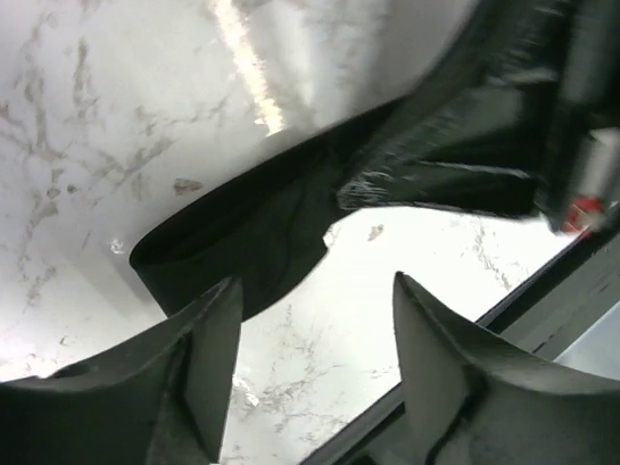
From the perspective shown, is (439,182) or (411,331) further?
(439,182)

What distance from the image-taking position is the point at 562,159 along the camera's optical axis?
0.470ft

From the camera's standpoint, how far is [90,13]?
0.129m

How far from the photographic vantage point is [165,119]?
153 mm

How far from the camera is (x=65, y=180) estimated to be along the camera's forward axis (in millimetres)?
146

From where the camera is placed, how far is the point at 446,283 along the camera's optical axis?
11.40 inches

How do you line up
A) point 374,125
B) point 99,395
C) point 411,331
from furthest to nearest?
1. point 374,125
2. point 411,331
3. point 99,395

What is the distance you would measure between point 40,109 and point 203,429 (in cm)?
10.4

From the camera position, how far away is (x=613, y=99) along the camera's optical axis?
0.422 ft

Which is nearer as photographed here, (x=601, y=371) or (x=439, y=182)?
(x=439, y=182)

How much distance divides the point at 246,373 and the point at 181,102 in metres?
0.142

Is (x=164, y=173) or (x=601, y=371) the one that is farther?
(x=601, y=371)

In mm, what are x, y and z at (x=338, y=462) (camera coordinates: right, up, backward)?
(21, -167, -324)

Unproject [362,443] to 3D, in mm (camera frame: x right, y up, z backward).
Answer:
(39, -157, -330)

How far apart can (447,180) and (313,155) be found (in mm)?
55

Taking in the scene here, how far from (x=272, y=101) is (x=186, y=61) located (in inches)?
1.39

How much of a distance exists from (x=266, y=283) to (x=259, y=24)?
0.307 ft

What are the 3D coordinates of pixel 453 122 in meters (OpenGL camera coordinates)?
(0.050, 0.038, -0.154)

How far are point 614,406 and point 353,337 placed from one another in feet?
0.746

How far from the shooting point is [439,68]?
15.6 cm

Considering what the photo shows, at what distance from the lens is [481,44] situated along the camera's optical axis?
0.446 feet

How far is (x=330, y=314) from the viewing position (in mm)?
244

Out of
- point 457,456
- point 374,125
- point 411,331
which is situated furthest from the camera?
point 374,125
